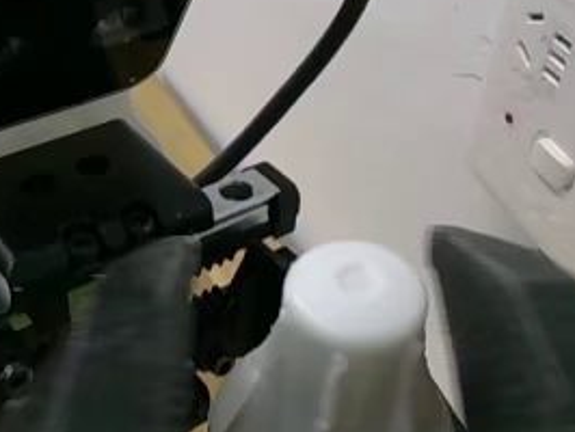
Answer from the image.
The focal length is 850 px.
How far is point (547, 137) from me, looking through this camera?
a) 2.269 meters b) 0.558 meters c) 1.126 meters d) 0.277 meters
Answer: d
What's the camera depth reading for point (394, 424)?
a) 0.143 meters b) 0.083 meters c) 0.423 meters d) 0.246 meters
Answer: b
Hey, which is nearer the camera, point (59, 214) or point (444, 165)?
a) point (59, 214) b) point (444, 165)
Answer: a
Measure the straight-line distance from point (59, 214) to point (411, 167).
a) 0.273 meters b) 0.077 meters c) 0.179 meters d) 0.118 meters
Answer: a
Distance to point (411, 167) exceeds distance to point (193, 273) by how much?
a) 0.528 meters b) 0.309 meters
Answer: b
